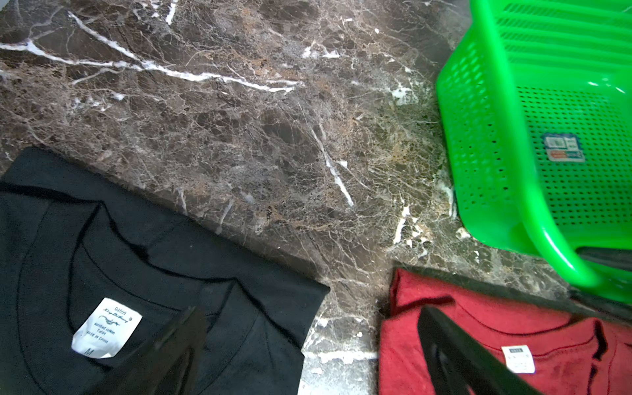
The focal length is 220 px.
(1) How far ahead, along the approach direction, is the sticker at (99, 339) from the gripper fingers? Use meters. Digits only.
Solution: 0.030
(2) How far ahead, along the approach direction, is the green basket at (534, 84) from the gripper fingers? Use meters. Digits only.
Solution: 0.239
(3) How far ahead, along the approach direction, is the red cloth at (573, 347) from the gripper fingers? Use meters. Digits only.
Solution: 0.060
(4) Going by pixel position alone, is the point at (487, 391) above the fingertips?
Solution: no
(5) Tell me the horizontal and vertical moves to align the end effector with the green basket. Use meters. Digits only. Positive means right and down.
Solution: [0.277, -0.076]
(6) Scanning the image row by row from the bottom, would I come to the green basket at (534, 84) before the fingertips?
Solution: no
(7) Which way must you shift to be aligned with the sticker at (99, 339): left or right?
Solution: left
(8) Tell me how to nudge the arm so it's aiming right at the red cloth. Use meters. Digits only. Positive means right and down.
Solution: [0.245, 0.127]
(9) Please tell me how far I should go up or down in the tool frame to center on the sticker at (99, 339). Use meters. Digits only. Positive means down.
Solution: 0.065
